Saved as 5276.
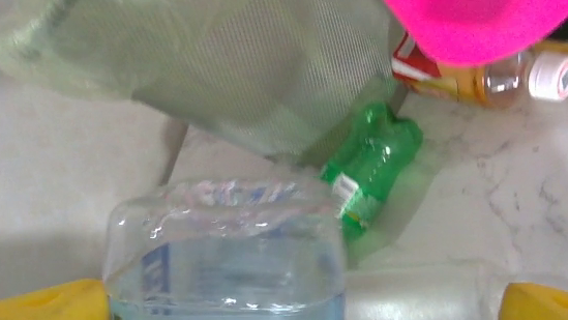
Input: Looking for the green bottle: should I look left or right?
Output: right
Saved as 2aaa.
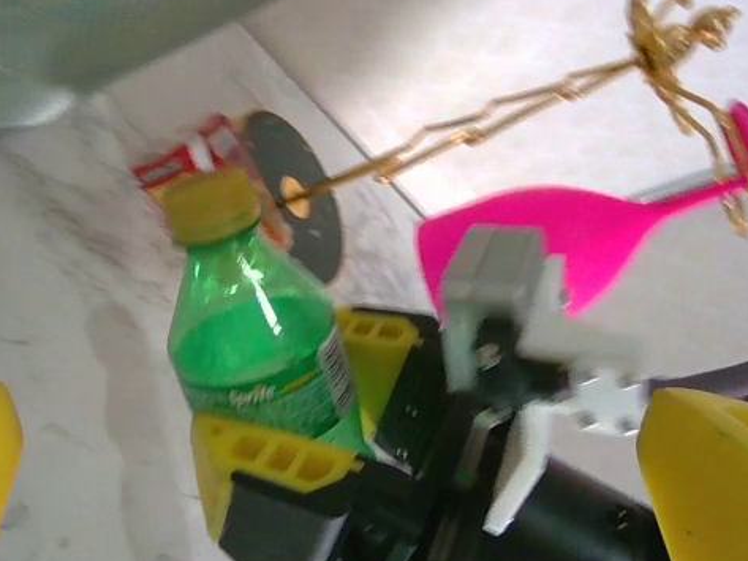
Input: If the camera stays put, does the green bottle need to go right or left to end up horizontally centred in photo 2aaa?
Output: right
